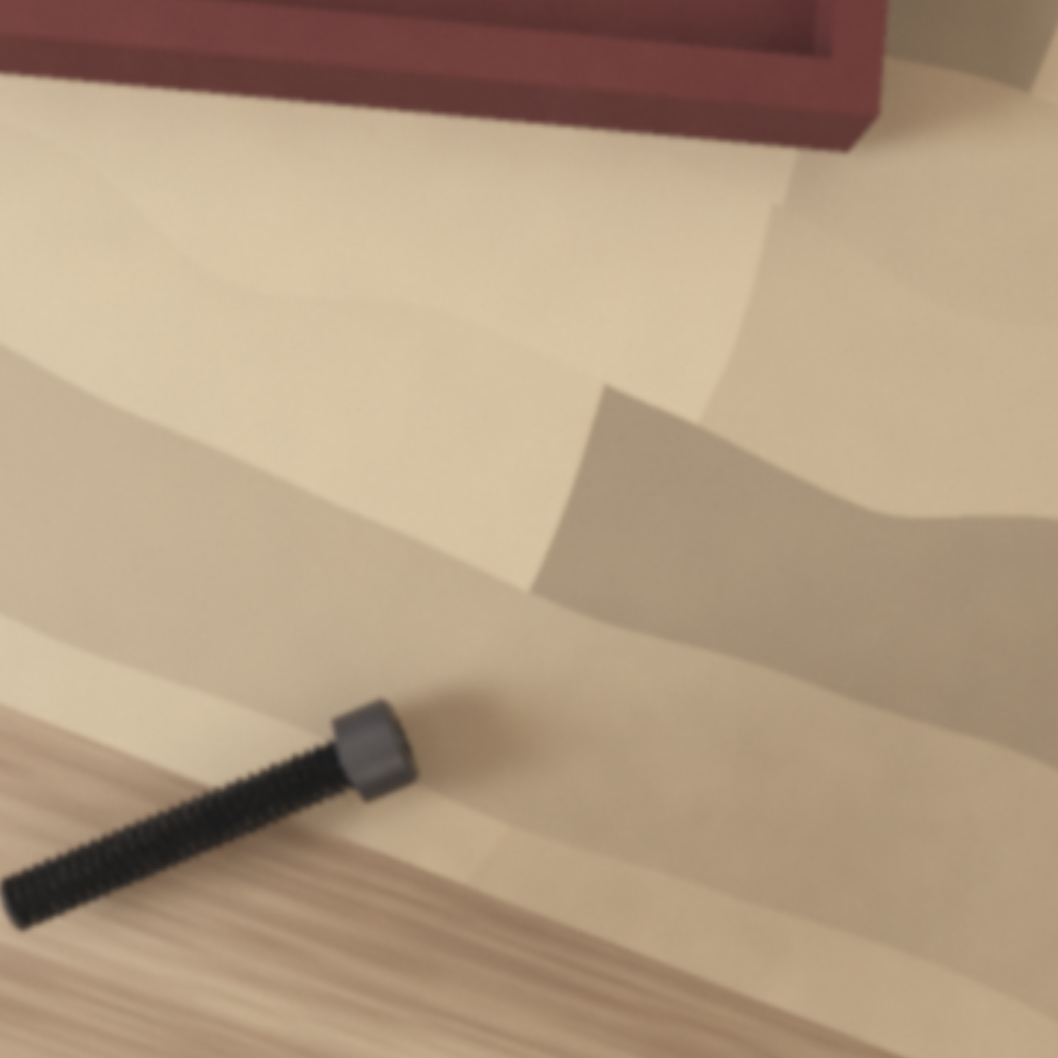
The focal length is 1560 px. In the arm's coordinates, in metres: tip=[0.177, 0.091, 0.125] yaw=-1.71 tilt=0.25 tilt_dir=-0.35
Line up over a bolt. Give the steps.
Bolt: at (220, 817)
Spot straight below the gripper: (460, 884)
Gap right in the image ≈ -0.023 m
Gap up in the image ≈ 0.009 m
Image right, in the arm's axes = (cos(yaw), sin(yaw)) = (cos(-1.71), sin(-1.71)) = (-0.139, -0.990)
Image up, in the arm's axes = (-sin(yaw), cos(yaw)) = (0.990, -0.139)
Move = gap right × image right + gap up × image up = -0.023 × (-0.139, -0.990) + 0.009 × (0.990, -0.139) = (0.012, 0.022) m
New position = tip + move = (0.177, 0.091) + (0.012, 0.022) = (0.189, 0.113) m
Length of the move = √(0.012² + 0.022²) = 0.025 m
Already lined up (within 0.02 m)? 0.025 ≥ 0.02, so no
